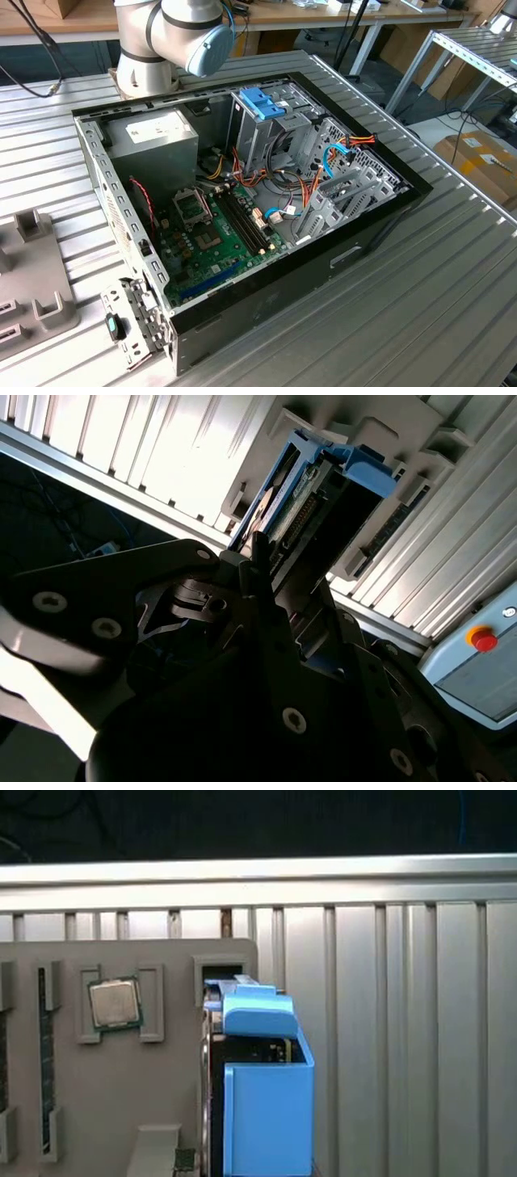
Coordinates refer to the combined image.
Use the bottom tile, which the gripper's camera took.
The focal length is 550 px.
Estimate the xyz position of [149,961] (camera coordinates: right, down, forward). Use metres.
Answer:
(-0.081, -0.016, 0.399)

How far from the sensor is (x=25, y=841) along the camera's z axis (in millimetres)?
1180

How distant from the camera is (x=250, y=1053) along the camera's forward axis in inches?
4.79

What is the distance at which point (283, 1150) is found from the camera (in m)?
0.115

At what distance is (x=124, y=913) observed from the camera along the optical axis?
411mm

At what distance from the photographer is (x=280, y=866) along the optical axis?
41.8cm

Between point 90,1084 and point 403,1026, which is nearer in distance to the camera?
point 90,1084

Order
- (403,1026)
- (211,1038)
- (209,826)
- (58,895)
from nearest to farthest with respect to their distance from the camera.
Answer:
1. (211,1038)
2. (58,895)
3. (403,1026)
4. (209,826)

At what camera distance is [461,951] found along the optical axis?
0.439 m

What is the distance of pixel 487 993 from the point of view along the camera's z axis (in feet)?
1.454

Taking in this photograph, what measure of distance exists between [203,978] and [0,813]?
1014 millimetres

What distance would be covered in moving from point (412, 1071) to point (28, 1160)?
0.304 meters

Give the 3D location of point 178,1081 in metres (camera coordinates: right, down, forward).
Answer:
(-0.061, 0.074, 0.413)

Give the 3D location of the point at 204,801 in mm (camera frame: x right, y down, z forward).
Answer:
(-123, -414, 1219)

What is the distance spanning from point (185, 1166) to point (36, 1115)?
305 millimetres

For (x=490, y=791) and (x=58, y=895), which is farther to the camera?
(x=490, y=791)

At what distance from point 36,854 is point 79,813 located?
13.2cm

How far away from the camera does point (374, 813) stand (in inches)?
50.00

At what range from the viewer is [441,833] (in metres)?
1.292

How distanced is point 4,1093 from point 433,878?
0.365 m

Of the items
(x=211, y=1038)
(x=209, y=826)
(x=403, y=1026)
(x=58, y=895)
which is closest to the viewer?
(x=211, y=1038)

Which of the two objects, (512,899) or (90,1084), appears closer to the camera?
(90,1084)

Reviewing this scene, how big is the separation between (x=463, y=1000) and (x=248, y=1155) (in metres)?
0.366
